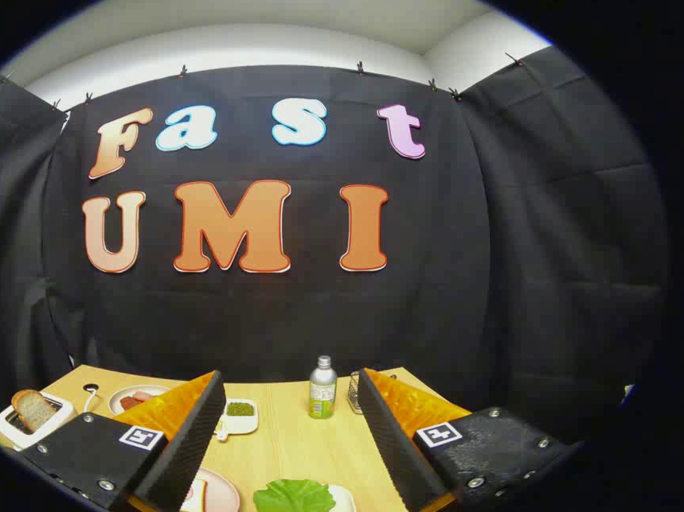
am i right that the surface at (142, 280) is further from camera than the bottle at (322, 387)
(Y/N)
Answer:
Y
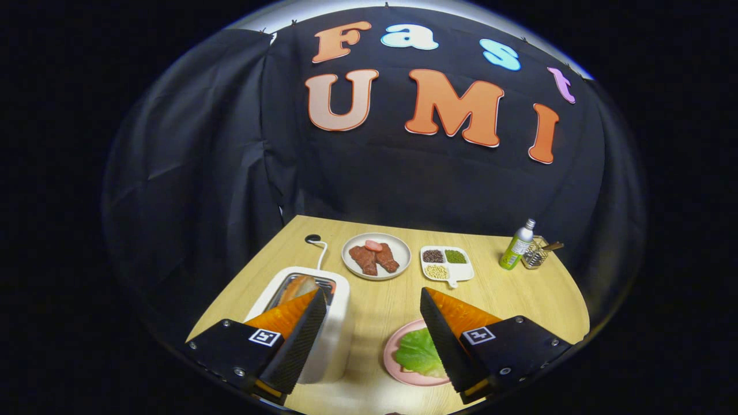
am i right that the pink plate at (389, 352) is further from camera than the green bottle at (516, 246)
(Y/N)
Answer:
N
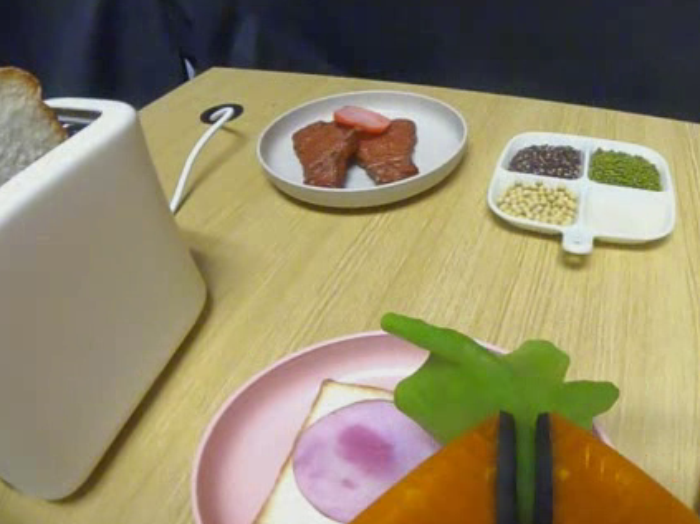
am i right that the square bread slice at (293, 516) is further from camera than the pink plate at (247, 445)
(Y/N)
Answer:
N
